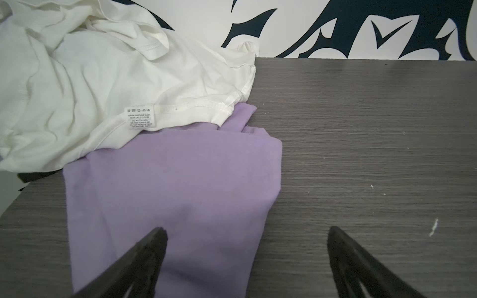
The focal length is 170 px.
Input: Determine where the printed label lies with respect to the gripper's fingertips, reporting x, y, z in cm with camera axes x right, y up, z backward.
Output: (-12.0, 8.1, -9.8)
